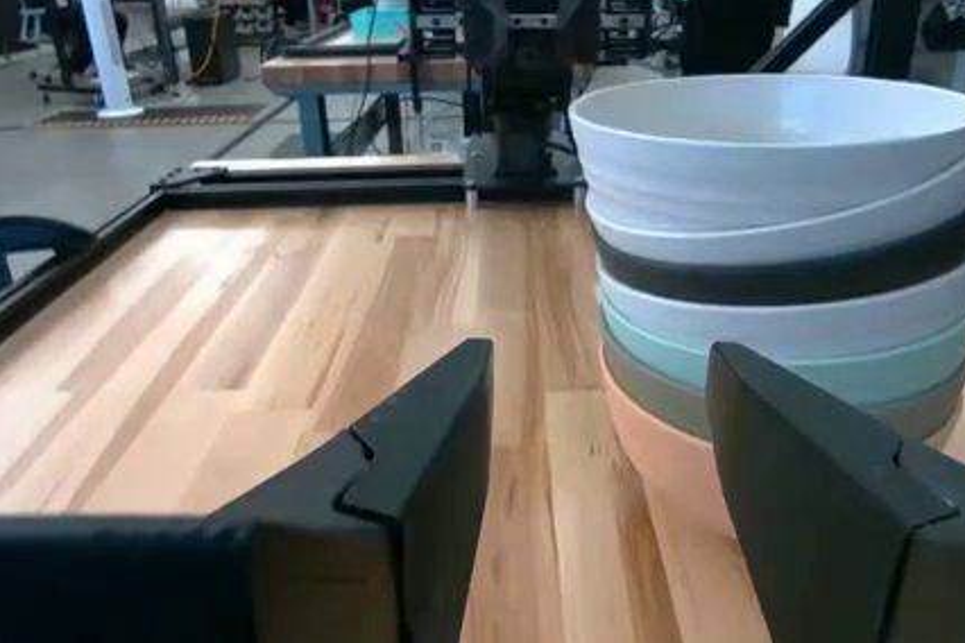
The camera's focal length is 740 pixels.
From the wrist cam's viewpoint, getting the tool on the pale mint green bowl located at (875, 379) means going down.
The straight-line distance between the gripper tips and the white bowl located at (726, 152) is 0.128 meters.
The approach-axis offset between the TCP and the pale mint green bowl located at (875, 379) is 0.118 meters.
Relative to the end effector, the pale mint green bowl located at (875, 379) falls on the right.
